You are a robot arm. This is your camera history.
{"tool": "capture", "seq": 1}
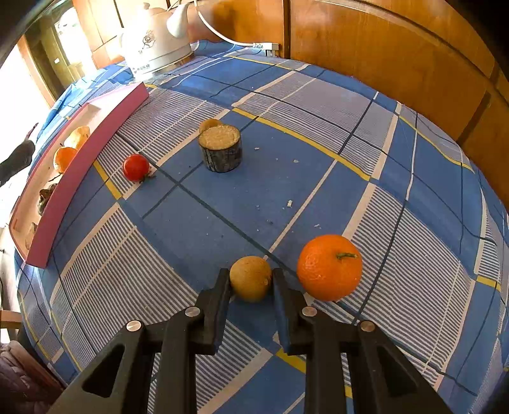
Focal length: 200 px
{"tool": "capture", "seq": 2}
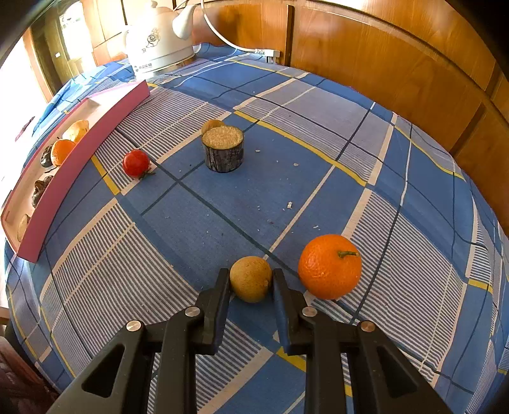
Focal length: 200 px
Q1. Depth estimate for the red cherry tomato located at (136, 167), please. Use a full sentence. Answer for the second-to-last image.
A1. The camera sees the red cherry tomato located at (136, 167) at a depth of 14.6 cm.

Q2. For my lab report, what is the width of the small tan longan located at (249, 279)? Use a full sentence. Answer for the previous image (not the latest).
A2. The small tan longan located at (249, 279) has a width of 2.3 cm.

